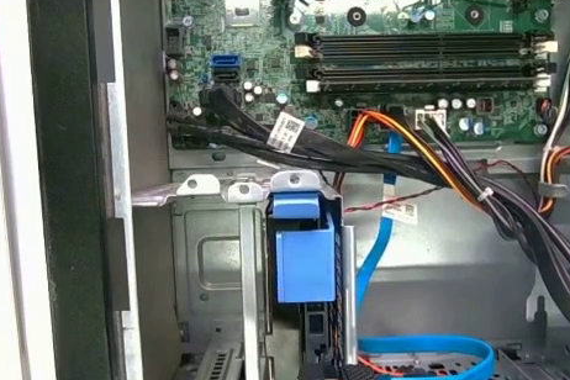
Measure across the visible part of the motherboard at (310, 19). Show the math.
True span ≈ 24.6 cm
Edges: (163, 19), (550, 19)
Span in pixels = 550 − 163 = 387 px
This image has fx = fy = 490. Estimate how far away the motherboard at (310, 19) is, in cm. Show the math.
Depth = focal length × true span ÷ span in pixels = 490 × 24.6 ÷ 387 = 31.1 cm
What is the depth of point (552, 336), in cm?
32.7
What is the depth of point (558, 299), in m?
0.224
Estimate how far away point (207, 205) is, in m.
0.330
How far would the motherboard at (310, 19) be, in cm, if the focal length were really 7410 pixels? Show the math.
Depth = focal length × true span ÷ span in pixels = 7410 × 24.6 ÷ 387 = 471.0 cm
